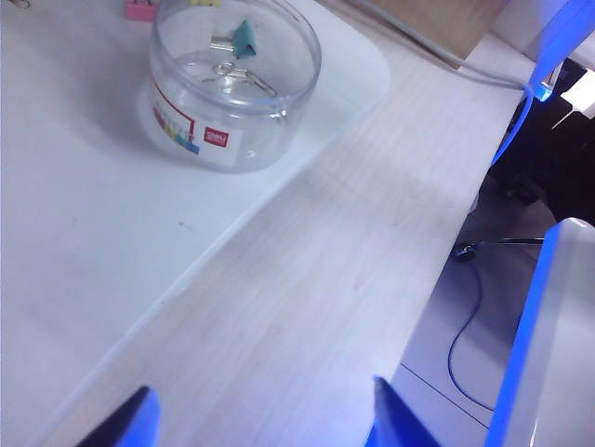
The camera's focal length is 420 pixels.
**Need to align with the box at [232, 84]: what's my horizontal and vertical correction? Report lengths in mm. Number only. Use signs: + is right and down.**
[-47, -19]

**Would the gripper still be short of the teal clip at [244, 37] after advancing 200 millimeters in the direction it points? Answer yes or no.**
Yes

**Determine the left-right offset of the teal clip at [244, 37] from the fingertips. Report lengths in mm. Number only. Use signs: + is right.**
-39

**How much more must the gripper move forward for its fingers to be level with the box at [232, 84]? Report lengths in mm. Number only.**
258

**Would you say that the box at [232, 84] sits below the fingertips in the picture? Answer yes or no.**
No

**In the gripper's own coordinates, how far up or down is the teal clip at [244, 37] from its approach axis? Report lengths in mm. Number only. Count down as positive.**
-47

